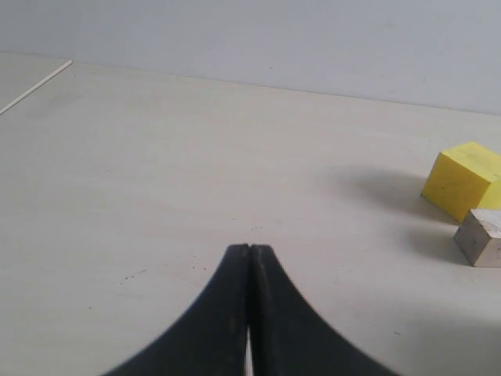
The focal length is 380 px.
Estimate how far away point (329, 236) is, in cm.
38.1
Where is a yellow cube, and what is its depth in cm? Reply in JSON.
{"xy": [463, 182], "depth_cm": 39.8}
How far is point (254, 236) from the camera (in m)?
0.371
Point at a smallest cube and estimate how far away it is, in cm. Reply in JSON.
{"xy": [481, 237], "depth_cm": 35.3}
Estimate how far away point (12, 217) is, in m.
0.366
